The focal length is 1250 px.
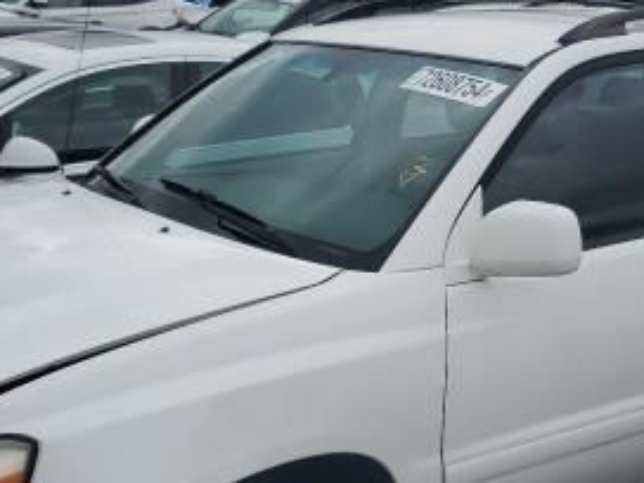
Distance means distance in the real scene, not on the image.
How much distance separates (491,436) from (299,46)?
1566 mm

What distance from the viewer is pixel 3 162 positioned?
4555mm

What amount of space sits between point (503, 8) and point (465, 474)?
5.91 feet

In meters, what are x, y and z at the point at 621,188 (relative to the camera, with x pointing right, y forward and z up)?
(0.84, 3.50, 0.15)

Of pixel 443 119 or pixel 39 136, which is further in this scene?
pixel 39 136

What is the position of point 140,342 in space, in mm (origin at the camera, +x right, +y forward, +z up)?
(-382, 2653, -212)

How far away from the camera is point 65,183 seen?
3.90 meters

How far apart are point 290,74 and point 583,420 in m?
1.44

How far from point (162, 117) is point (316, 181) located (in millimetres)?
982

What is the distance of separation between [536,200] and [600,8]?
1.03 m

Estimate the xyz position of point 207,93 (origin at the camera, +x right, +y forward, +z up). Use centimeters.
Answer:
(-38, 417, 49)

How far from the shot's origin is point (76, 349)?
8.57 feet

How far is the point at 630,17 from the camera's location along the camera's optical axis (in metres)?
3.76

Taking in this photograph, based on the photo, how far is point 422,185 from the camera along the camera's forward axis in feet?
10.4

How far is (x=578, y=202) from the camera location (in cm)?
339

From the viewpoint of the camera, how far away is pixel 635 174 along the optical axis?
140 inches

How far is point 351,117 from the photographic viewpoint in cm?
359

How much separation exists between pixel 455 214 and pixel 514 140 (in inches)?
12.3

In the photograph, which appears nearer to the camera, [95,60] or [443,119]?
[443,119]

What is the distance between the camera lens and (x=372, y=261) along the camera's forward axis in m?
3.01
